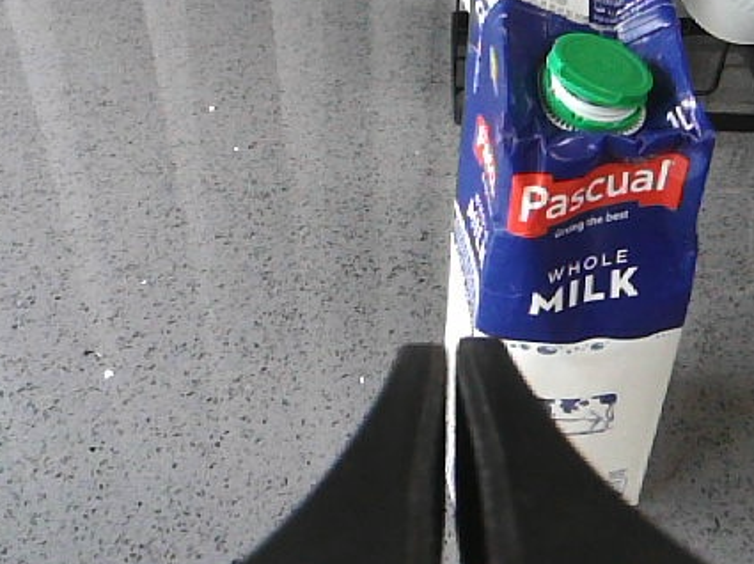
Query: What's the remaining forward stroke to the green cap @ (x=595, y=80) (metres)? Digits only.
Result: 0.135
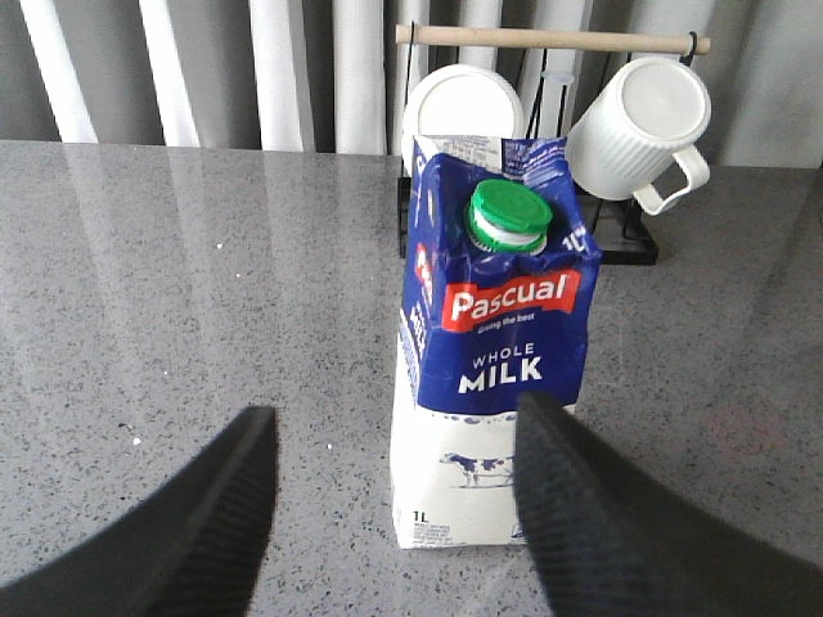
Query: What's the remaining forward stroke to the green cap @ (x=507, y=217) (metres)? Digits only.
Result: 0.117
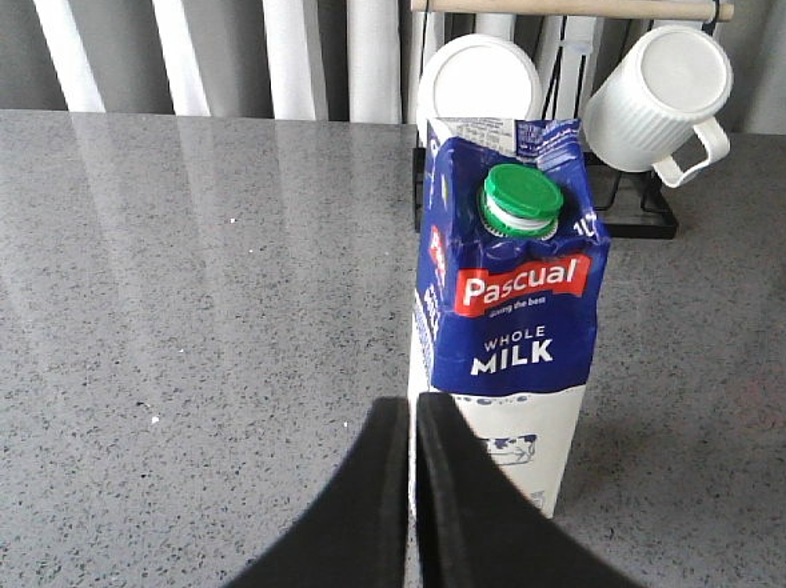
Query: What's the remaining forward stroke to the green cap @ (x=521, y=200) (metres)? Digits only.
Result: 0.133
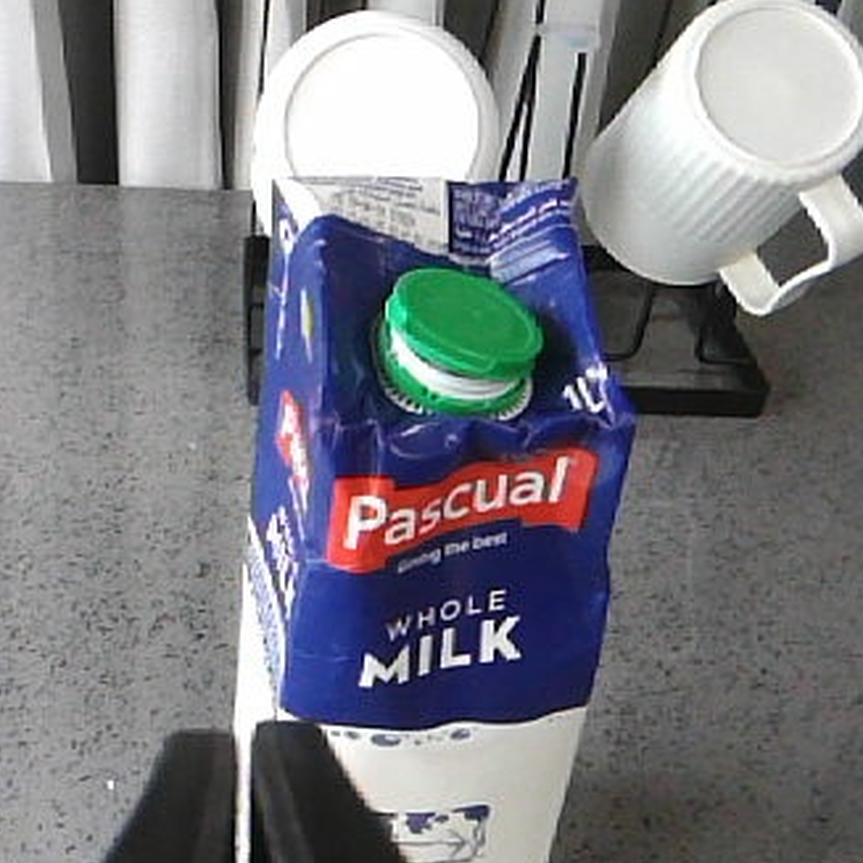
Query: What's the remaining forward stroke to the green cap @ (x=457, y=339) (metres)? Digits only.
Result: 0.135
